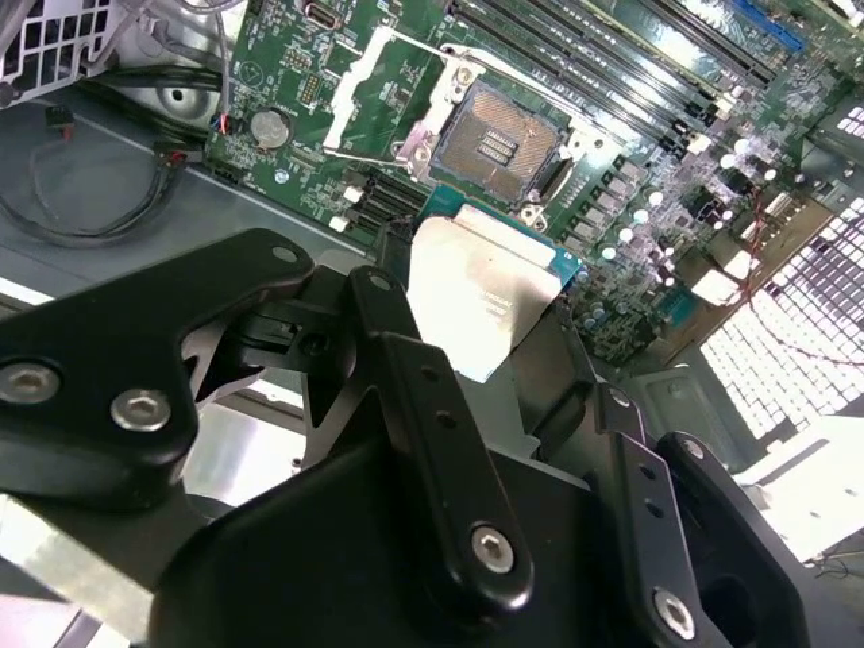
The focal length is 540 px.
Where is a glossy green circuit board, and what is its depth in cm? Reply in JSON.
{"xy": [667, 81], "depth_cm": 26.9}
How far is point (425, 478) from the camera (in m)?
0.069
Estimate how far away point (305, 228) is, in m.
0.316
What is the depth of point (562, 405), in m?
0.127
